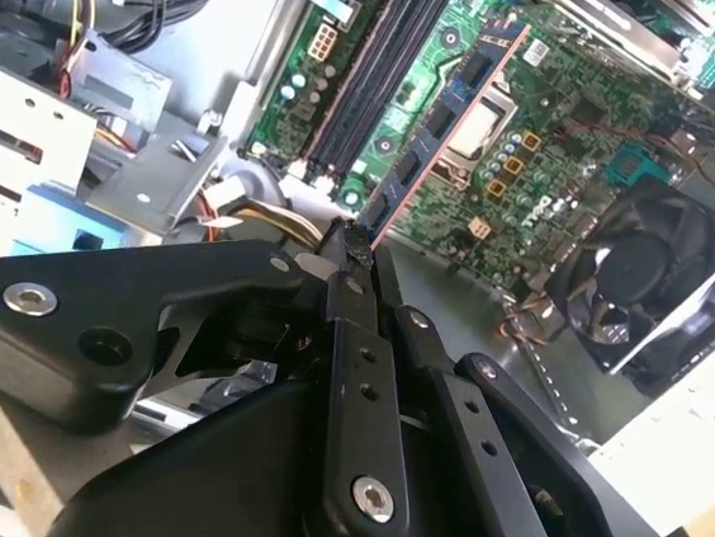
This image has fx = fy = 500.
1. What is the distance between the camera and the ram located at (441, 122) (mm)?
Approx. 161 millimeters.
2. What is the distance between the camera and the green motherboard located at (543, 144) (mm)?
Approx. 345 millimeters.
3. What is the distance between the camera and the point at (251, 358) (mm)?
Approx. 110 millimeters.
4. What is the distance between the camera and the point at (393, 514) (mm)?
Approx. 62 millimeters.
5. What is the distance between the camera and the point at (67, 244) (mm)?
Approx. 196 millimeters.
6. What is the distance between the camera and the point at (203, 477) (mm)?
Approx. 62 millimeters.
